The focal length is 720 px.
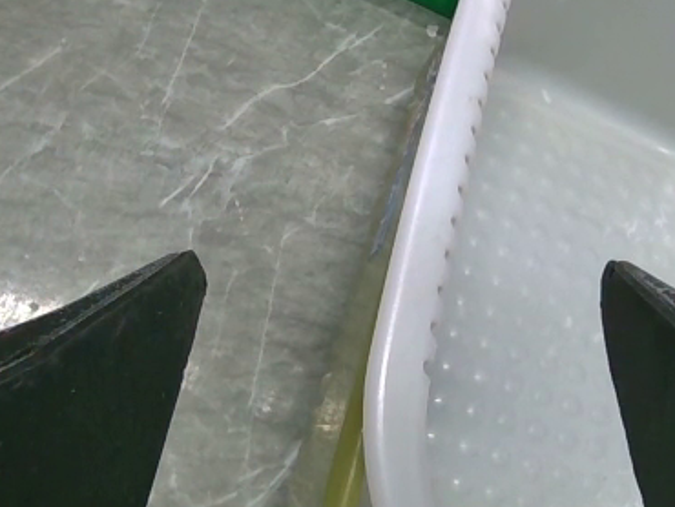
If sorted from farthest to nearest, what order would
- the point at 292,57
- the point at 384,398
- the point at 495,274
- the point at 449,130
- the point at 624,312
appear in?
the point at 292,57, the point at 495,274, the point at 449,130, the point at 384,398, the point at 624,312

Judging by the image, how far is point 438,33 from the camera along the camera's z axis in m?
0.46

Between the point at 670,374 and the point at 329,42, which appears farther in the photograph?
the point at 329,42

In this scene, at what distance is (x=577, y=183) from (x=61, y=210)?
0.944ft

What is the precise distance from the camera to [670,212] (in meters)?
0.43

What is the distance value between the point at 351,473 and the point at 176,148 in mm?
241

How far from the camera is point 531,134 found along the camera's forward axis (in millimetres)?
421

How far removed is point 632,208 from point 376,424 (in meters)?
0.30

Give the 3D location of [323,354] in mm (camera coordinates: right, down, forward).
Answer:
(-6, 53, 386)

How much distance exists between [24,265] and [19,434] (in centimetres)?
29.0

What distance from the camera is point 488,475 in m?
0.36

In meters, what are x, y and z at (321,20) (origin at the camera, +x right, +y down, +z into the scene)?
(-0.009, -0.146, 0.442)

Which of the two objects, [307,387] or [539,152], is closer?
[307,387]

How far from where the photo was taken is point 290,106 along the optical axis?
420 mm

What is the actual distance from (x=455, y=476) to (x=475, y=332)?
0.07 m

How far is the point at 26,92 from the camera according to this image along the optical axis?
0.38m

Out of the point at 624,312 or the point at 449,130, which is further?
the point at 449,130

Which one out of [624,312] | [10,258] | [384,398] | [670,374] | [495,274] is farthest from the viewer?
[495,274]

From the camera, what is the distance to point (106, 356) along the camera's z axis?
115 mm

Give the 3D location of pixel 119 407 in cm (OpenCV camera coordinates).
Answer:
(-3.4, 2.4, 12.0)

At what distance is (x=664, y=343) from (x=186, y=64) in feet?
1.16

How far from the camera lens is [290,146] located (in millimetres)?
414

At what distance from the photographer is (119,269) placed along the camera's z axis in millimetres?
372
